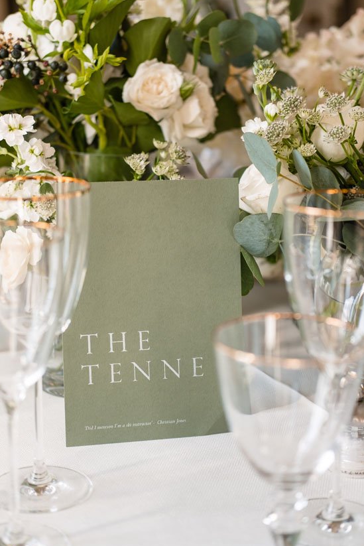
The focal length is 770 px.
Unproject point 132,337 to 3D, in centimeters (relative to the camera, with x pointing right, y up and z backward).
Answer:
(-6, -7, -88)

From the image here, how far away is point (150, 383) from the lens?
889 millimetres

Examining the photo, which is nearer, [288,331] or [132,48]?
[288,331]

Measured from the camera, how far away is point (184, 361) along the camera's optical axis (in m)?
0.89

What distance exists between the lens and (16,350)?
2.17 feet

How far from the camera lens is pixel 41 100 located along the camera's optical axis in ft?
3.54

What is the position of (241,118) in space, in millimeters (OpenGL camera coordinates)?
(99, 256, -1282)

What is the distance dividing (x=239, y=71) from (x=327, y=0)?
3792mm

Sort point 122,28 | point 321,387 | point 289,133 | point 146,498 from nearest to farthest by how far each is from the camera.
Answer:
point 321,387
point 146,498
point 289,133
point 122,28

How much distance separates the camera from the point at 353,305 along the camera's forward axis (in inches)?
30.8

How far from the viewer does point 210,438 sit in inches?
35.4

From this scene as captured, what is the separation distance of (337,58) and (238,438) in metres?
1.01

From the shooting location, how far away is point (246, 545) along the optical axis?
2.25ft

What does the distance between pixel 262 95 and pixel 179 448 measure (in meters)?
0.42

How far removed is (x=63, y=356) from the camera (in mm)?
870

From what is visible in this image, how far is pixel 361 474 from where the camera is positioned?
2.68 feet

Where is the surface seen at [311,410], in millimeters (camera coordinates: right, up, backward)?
(100, -105, -595)

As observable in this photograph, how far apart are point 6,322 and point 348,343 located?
0.30m

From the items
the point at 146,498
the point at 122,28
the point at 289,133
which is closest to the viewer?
the point at 146,498

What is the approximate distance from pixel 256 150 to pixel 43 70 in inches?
13.2

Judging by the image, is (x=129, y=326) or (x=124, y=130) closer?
(x=129, y=326)

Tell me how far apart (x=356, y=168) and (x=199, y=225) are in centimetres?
20
